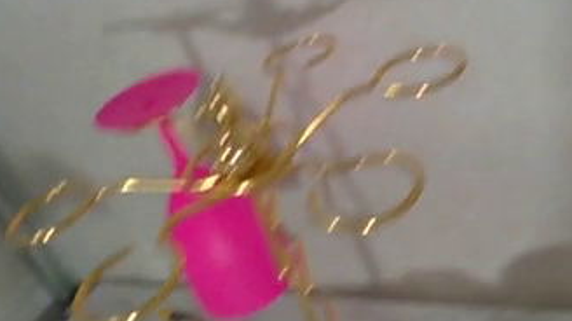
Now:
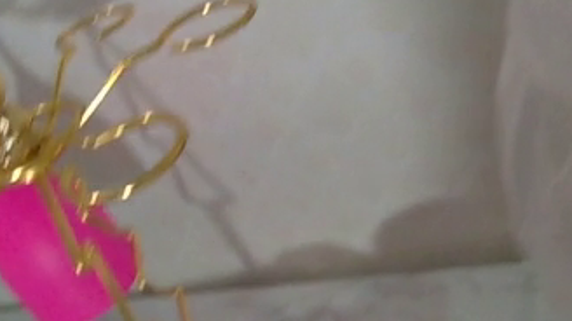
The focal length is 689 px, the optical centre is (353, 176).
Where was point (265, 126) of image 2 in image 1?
[420, 155]
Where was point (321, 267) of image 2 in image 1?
[444, 291]
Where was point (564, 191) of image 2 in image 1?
out of view
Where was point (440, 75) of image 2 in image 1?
out of view
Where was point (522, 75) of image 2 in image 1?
out of view
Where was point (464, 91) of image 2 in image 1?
out of view
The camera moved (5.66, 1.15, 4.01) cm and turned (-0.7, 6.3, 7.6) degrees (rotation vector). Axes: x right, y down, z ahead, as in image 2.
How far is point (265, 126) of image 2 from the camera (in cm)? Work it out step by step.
In image 1: (420, 155)
Lens distortion: small
With the camera's turn undone = (420, 155) rotated by (0.7, -6.3, -7.6) degrees = (340, 143)
Disparity in x = 340 − 265 = 75 px
Pixels from centre = 340 − 353 = -13 px
Depth = (focal length × move right − pixels from centre × move ahead) ÷ disparity = (689 × 5.66 − (-13) × 4.01) ÷ 75 = (3899.74 − (-52.13)) ÷ 75 = 3951.87 ÷ 75 = 52.7 cm
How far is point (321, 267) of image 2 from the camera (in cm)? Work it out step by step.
In image 1: (444, 291)
Lens distortion: small
With the camera's turn undone = (444, 291) rotated by (0.7, -6.3, -7.6) degrees = (381, 273)
Disparity in x = 381 − 321 = 60 px
Pixels from centre = 381 − 353 = 28 px
Depth = (focal length × move right − pixels from centre × move ahead) ÷ disparity = (689 × 5.66 − 28 × 4.01) ÷ 60 = (3899.74 − 112.28) ÷ 60 = 3787.46 ÷ 60 = 63.1 cm
